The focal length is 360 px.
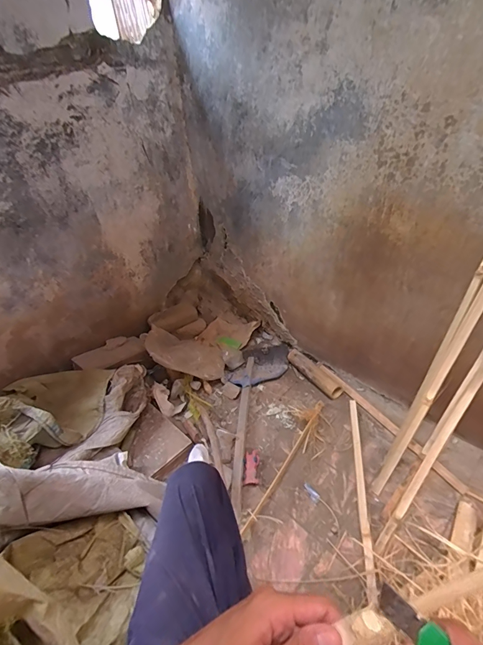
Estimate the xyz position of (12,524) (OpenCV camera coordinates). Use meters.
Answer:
(-0.488, 0.428, 0.757)

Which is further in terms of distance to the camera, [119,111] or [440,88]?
[119,111]

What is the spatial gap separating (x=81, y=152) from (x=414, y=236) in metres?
0.995

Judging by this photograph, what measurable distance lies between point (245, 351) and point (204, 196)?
64.5 cm

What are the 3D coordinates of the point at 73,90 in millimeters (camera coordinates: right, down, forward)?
(-477, -660, 997)

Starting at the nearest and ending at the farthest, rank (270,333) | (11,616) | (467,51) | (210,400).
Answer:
(11,616) < (467,51) < (210,400) < (270,333)

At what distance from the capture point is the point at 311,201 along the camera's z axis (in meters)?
1.094

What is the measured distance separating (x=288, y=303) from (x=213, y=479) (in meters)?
0.784

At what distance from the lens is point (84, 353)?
1370 mm

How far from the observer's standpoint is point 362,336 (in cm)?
121.4

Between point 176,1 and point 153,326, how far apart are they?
1.053 m

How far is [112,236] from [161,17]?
696 mm

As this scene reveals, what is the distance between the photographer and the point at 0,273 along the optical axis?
1.088 m

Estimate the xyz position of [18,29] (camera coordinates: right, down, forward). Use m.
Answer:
(-0.546, -0.716, 0.852)

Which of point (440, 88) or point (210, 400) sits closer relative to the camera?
point (440, 88)

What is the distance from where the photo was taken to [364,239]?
3.383ft

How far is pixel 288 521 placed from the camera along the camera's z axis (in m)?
0.981

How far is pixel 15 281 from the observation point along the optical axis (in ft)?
3.674

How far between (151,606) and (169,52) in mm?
1450

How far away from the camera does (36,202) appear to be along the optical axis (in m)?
1.067

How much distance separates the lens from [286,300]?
4.497 ft

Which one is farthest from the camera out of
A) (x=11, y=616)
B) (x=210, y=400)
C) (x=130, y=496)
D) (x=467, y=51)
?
(x=210, y=400)
